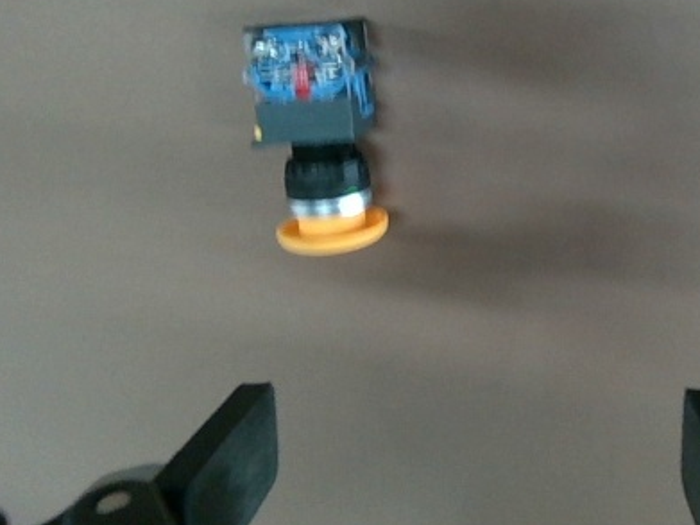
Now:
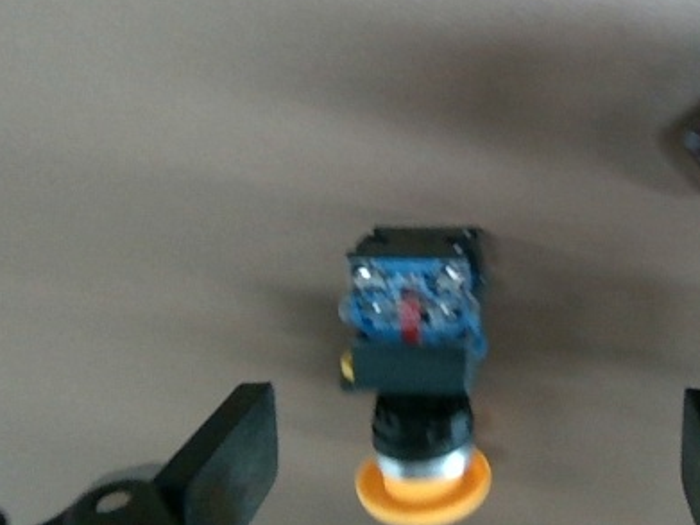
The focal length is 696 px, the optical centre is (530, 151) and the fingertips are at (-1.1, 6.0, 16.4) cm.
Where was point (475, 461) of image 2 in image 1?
[374, 209]
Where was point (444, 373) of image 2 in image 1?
[333, 122]
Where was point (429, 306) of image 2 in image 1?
[315, 68]
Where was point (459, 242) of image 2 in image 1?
[342, 23]
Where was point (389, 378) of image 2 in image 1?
[288, 130]
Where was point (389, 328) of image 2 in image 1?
[284, 90]
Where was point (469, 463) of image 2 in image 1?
[368, 208]
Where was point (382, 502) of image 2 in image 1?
[297, 239]
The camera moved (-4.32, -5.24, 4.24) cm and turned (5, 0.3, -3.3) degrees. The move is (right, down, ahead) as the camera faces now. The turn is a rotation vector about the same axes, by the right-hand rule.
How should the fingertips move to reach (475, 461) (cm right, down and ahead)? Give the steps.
In image 1: (374, 209)
Lens distortion: small
Without the rotation = (374, 209) rotated by (-5, -0.3, 3.3) degrees = (364, 261)
Shift in y = 261 - 461 = -200 px
Pixels from centre = 261 - 151 = 110 px
Depth = (focal length * move down - pixels from centre * move ahead) / shift = (696 * (-5.24) - 110 * 4.24) / (-200) = (-3647.04 - 466.4) / (-200) = -4113.44 / (-200) = 20.6 cm
Right of the camera = (x - centre x) * depth / focal length = (475 - 530) * 20.6 / 696 = -1.6 cm
Down from the camera = (y - centre y) * depth / focal length = (461 - 151) * 20.6 / 696 = 9.2 cm
Offset = (right, down, depth) - fingertips = (-1.6, 9.2, 20.6) - (-1.1, 6.0, 16.4) = (-0.5, 3.2, 4.2) cm
Between the fingers? no
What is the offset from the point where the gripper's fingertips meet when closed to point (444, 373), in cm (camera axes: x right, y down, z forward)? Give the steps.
In image 1: (333, 122)
Lens distortion: small
Without the rotation = (333, 122) rotated by (-5, -0.3, 3.3) degrees = (329, 171)
Shift in y = 171 - 373 = -202 px
Pixels from centre = 171 - 151 = 20 px
Depth = (focal length * move down - pixels from centre * move ahead) / shift = (696 * (-5.24) - 20 * 4.24) / (-202) = (-3647.04 - 84.8) / (-202) = -3731.84 / (-202) = 18.5 cm
Right of the camera = (x - centre x) * depth / focal length = (444 - 530) * 18.5 / 696 = -2.3 cm
Down from the camera = (y - centre y) * depth / focal length = (373 - 151) * 18.5 / 696 = 5.9 cm
Offset = (right, down, depth) - fingertips = (-2.3, 5.9, 18.5) - (-1.1, 6.0, 16.4) = (-1.2, -0.1, 2.1) cm
Between the fingers? no
